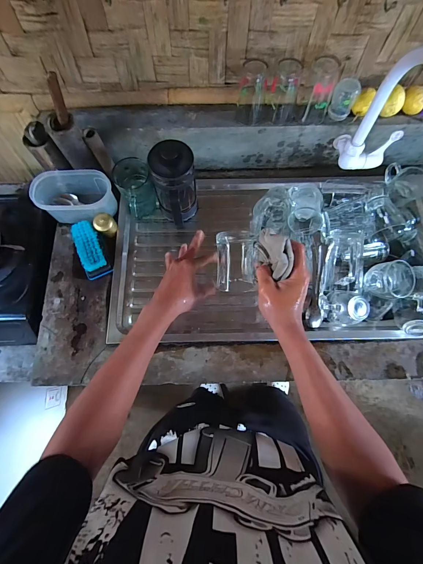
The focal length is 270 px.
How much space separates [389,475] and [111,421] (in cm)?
34.6

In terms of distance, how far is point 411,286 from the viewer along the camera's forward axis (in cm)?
53.3

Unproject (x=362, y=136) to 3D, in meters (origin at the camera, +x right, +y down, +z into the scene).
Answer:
(0.298, -0.288, 0.539)

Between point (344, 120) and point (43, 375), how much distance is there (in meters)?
0.84

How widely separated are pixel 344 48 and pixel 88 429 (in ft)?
2.56

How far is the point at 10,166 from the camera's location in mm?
742

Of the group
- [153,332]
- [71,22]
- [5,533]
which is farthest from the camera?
[71,22]

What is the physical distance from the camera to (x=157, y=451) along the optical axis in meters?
0.35

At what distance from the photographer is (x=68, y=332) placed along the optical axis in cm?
58.2

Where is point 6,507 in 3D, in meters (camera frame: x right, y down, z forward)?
(-0.203, 0.224, 0.270)

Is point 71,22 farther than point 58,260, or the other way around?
point 58,260

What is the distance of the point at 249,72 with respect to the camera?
525 millimetres

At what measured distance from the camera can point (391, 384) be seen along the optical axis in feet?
4.51

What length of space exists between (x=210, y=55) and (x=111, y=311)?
55.6 cm

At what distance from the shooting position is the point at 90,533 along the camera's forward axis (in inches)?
8.73

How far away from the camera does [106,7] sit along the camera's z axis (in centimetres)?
46.9

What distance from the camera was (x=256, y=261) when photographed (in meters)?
0.44

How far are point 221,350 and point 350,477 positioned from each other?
296 mm

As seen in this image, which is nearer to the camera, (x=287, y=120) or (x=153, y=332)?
(x=153, y=332)

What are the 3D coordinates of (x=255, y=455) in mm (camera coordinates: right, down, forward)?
(58, 224, 353)

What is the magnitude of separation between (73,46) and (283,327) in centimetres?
63.6

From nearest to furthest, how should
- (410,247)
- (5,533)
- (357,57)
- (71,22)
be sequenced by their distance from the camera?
(5,533) < (71,22) < (357,57) < (410,247)

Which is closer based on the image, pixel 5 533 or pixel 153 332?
pixel 5 533
